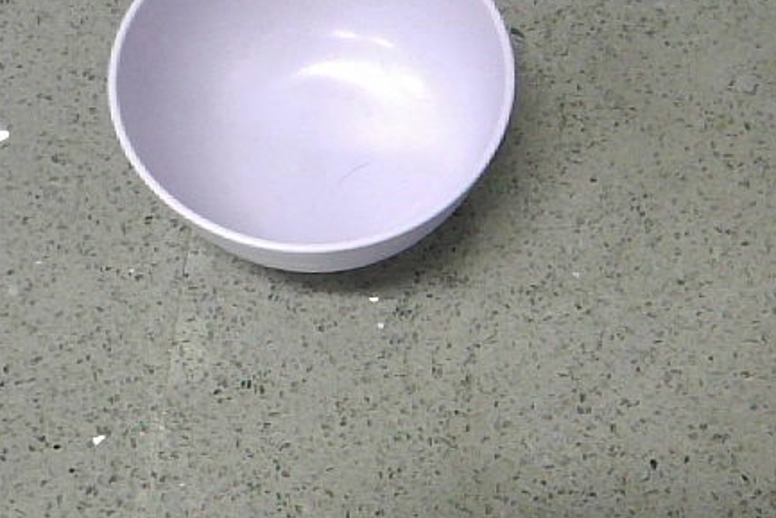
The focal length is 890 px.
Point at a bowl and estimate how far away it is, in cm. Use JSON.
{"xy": [314, 117], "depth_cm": 34.4}
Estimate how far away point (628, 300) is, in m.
0.33
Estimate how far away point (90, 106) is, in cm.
35.7
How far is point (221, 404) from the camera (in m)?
0.32
